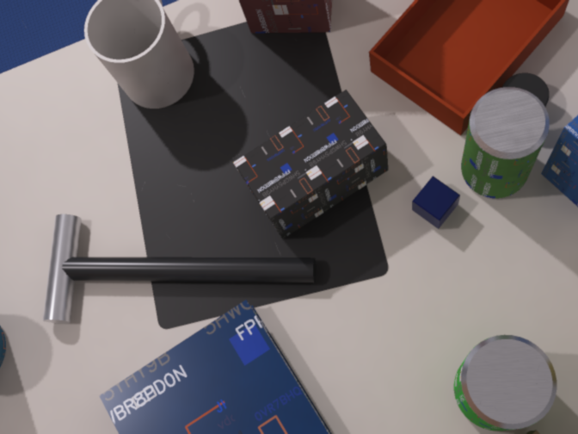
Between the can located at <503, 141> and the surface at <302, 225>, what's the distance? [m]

0.223

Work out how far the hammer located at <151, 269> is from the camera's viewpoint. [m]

0.782

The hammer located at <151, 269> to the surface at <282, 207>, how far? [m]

0.155

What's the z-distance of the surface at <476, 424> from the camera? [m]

0.706

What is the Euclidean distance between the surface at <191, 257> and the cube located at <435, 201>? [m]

0.253

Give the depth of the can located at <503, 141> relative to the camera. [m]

0.666

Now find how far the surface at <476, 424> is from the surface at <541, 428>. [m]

0.061

